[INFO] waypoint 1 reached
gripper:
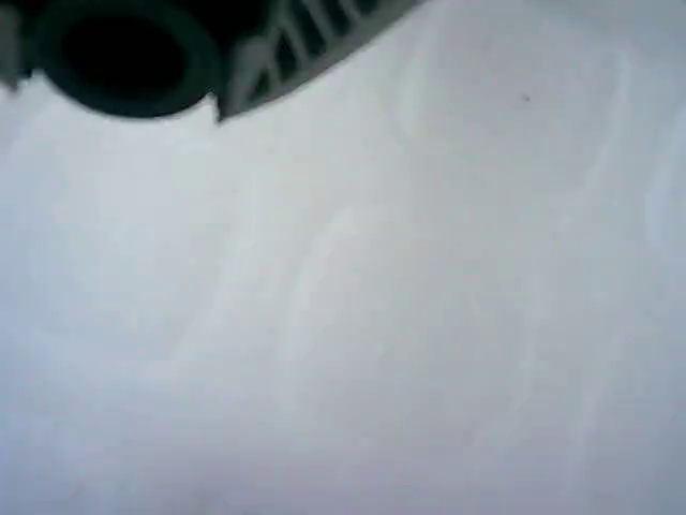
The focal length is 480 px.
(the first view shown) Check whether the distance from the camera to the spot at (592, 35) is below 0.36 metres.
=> Yep.
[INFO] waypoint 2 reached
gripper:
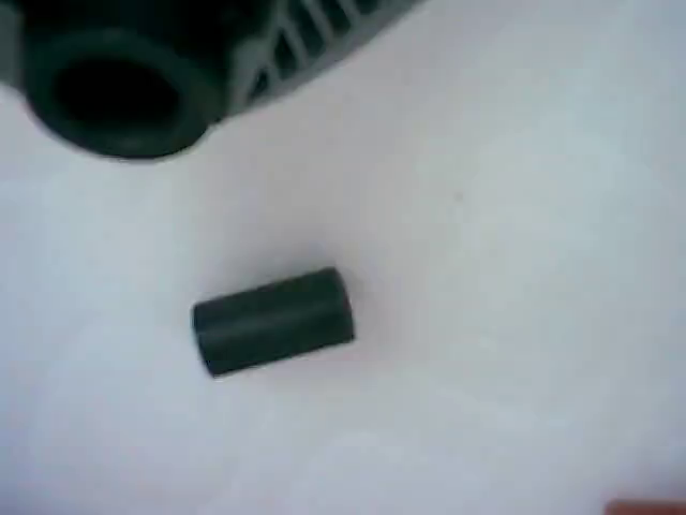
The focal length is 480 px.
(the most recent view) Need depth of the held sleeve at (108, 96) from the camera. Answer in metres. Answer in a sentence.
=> The held sleeve at (108, 96) appears at a camera distance of 0.078 metres.
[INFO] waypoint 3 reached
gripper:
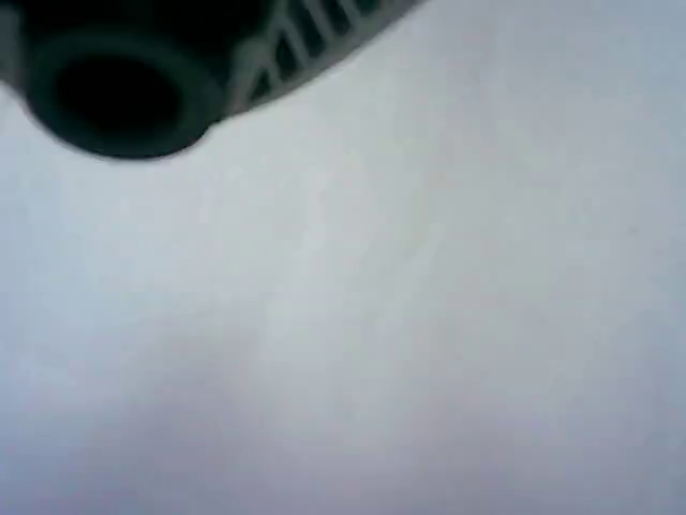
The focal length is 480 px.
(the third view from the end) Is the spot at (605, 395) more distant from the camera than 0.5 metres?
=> Nope.
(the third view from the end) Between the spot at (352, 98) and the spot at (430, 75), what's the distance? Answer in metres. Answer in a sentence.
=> Measured in 3D, the distance from the spot at (352, 98) to the spot at (430, 75) is 0.037 metres.
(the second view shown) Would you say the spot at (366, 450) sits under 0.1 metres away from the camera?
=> Nope.
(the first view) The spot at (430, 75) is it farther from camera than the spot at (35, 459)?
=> Nope.
